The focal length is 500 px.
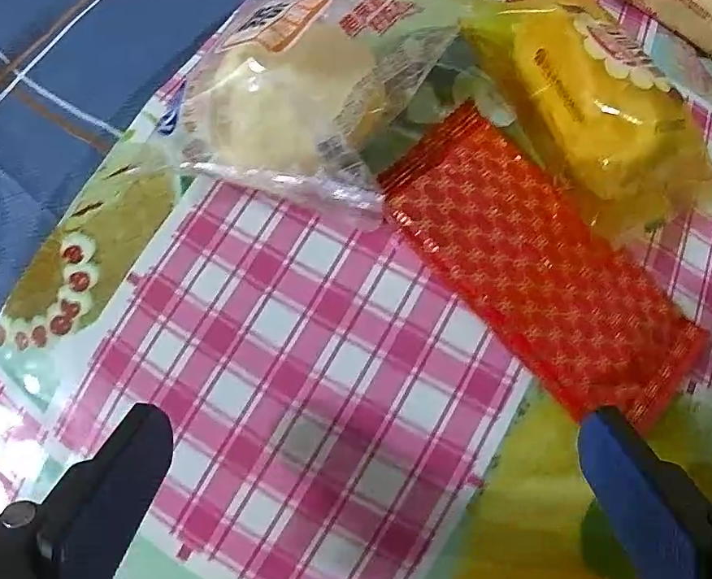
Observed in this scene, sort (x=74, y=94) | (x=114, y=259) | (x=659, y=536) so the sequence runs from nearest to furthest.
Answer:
(x=659, y=536) < (x=114, y=259) < (x=74, y=94)

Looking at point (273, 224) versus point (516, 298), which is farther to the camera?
point (273, 224)

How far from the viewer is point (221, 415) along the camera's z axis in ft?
0.474

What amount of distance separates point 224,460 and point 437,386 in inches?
2.66

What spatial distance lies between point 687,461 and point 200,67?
199 mm

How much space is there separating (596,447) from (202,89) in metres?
0.136

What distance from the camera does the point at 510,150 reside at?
157 mm

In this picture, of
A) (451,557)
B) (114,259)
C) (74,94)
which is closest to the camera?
(451,557)

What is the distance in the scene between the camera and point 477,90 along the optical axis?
0.178m

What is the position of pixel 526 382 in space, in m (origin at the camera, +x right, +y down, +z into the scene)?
(0.052, 0.029, 0.146)

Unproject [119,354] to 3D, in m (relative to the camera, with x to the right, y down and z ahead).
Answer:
(-0.078, 0.022, 0.150)

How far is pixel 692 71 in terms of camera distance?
0.179m

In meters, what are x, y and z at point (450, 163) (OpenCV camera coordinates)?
(0.030, -0.040, 0.155)

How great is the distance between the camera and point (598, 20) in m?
0.136

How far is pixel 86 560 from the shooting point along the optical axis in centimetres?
6.6

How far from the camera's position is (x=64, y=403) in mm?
145

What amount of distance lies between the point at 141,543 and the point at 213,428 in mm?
46

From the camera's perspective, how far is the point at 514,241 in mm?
146

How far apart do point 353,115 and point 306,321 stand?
6.3 cm

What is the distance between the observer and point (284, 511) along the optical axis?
135 millimetres

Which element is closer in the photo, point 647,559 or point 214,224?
point 647,559
